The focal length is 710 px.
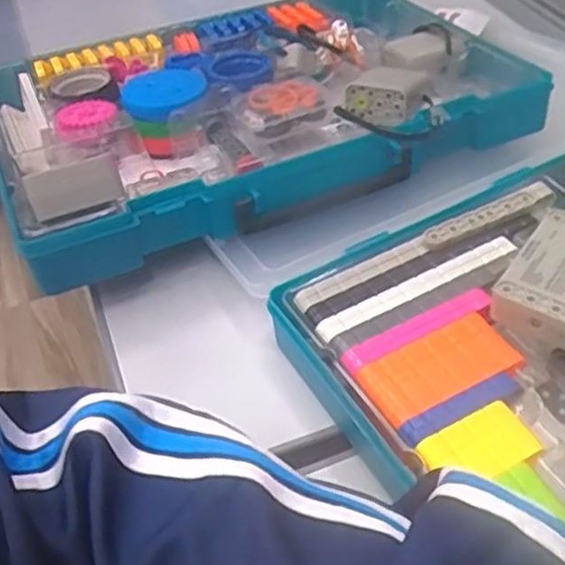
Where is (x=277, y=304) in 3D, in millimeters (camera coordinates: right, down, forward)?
(-2, 12, 379)

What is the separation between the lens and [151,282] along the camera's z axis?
0.445m

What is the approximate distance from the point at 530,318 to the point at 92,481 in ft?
0.693

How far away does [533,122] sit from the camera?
1.604ft

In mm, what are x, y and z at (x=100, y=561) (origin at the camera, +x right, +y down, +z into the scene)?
(-63, 97, 247)

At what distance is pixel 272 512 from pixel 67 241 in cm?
20.4

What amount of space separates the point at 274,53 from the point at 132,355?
25.5cm

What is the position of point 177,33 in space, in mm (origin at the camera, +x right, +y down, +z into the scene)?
(-85, -203, 592)

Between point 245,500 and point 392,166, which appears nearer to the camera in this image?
point 245,500

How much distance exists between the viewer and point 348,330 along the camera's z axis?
0.358 meters

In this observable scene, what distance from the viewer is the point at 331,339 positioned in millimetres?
356

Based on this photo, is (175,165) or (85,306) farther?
(85,306)

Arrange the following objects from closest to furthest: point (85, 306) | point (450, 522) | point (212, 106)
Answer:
point (450, 522) → point (212, 106) → point (85, 306)

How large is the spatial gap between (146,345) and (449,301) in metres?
0.179

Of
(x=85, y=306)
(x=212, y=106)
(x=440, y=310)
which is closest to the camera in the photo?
(x=440, y=310)

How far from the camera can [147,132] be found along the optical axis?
1.622 ft

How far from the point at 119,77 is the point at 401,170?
0.225 meters

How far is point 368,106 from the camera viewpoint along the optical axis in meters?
0.474

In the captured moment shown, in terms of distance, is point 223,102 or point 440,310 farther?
point 223,102

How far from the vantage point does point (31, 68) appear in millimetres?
545

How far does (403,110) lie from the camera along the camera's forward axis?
465 mm

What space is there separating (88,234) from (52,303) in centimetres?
96.2

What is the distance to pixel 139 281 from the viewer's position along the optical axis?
0.444 m
